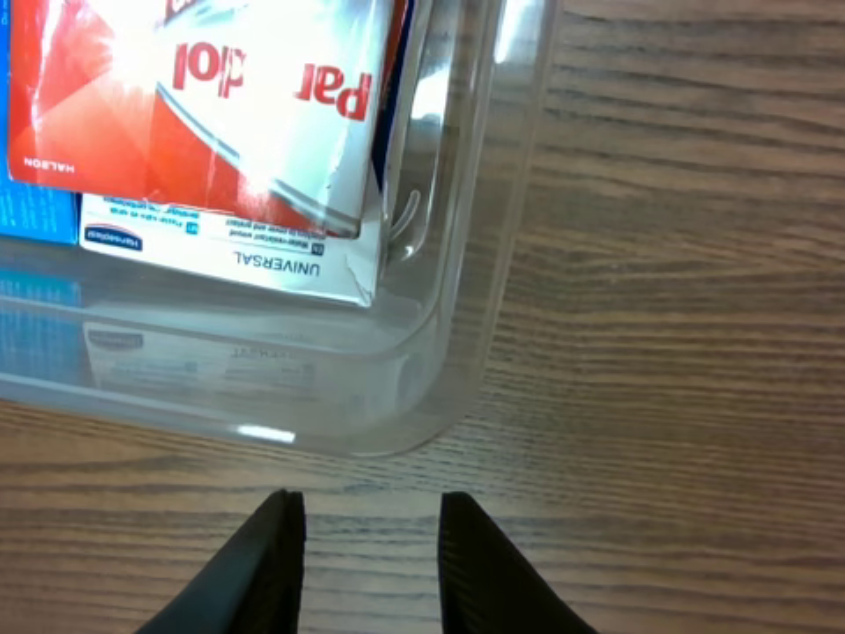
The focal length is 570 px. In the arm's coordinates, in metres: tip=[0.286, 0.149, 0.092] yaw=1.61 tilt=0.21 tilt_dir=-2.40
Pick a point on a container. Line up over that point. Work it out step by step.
Container: at (481, 335)
Where the gripper would land: (403, 337)
Error right in the picture ≈ 0.026 m
Error up in the picture ≈ 0.002 m
Picture right, in the arm's axes = (cos(yaw), sin(yaw)) = (cos(1.61), sin(1.61)) = (-0.039, 0.999)
Picture up, in the arm's axes = (-sin(yaw), cos(yaw)) = (-0.999, -0.039)
Move = error right · picture right + error up · picture up = 0.026 · (-0.039, 0.999) + 0.002 · (-0.999, -0.039) = (-0.003, 0.026) m
Goal = tip + move = (0.286, 0.149) + (-0.003, 0.026) = (0.283, 0.175) m
Distance to move = √((-0.003)² + 0.026²) = 0.026 m
Lined up before moving (within 0.02 m)? 0.026 ≥ 0.02, so no
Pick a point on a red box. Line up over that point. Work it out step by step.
Red box: at (199, 106)
Where the gripper would land: (403, 337)
Error right in the picture ≈ -0.048 m
Error up in the picture ≈ 0.071 m
Picture right, in the arm's axes = (cos(yaw), sin(yaw)) = (cos(1.61), sin(1.61)) = (-0.039, 0.999)
Picture up, in the arm's axes = (-sin(yaw), cos(yaw)) = (-0.999, -0.039)
Move = error right · picture right + error up · picture up = -0.048 · (-0.039, 0.999) + 0.071 · (-0.999, -0.039) = (-0.069, -0.051) m
Goal = tip + move = (0.286, 0.149) + (-0.069, -0.051) = (0.217, 0.098) m
Distance to move = √((-0.069)² + (-0.051)²) = 0.086 m
Lined up before moving (within 0.02 m)? 0.086 ≥ 0.02, so no
